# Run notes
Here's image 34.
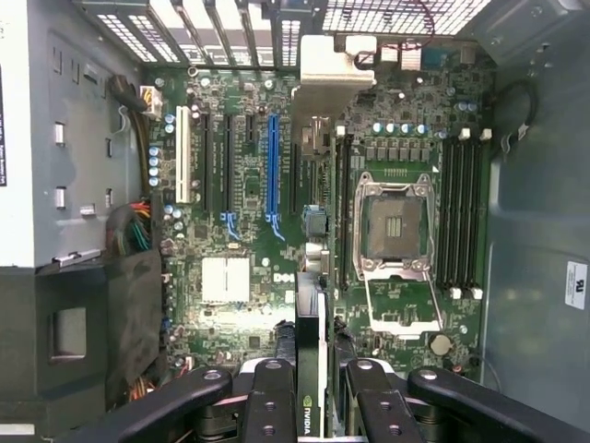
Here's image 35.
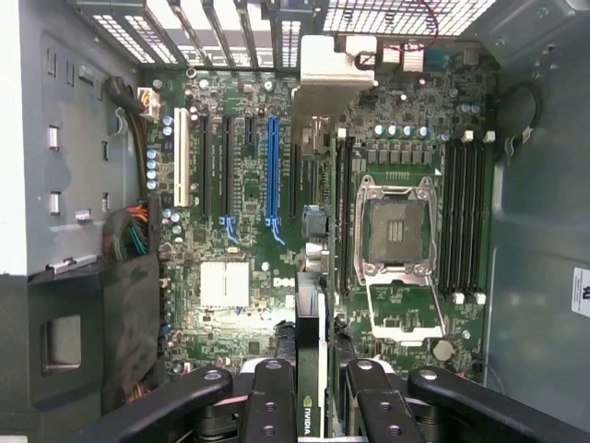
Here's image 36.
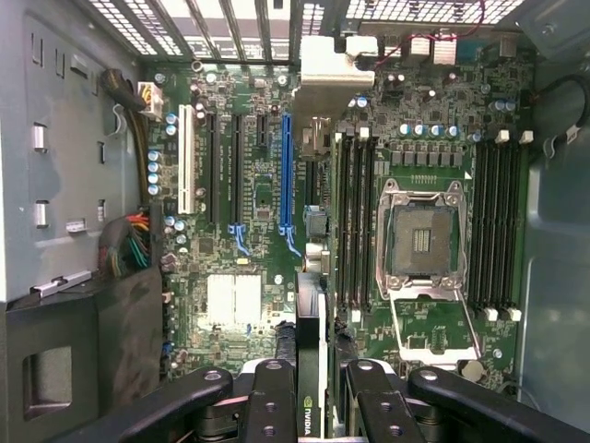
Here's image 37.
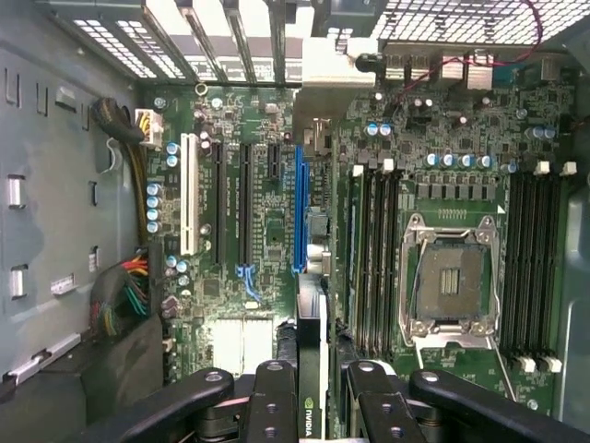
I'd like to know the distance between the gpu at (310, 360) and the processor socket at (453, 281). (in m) 0.188
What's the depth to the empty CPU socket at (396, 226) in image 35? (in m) 0.338
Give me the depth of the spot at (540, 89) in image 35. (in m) 0.277
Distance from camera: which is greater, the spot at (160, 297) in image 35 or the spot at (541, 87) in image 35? spot at (160, 297) in image 35
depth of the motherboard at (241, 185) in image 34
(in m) 0.338
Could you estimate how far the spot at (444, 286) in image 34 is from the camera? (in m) 0.342
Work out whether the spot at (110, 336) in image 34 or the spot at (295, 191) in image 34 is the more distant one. spot at (295, 191) in image 34
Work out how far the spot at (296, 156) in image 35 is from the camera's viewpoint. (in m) 0.330
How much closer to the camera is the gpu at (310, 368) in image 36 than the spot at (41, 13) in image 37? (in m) 0.034
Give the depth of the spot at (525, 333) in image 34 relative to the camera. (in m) 0.287
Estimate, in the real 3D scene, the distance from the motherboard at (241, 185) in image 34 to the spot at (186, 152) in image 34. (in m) 0.056
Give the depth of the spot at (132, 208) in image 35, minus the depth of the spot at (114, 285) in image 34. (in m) 0.057
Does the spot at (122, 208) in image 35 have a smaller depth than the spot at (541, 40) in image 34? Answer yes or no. no
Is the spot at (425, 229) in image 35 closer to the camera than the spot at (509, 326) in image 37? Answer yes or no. no
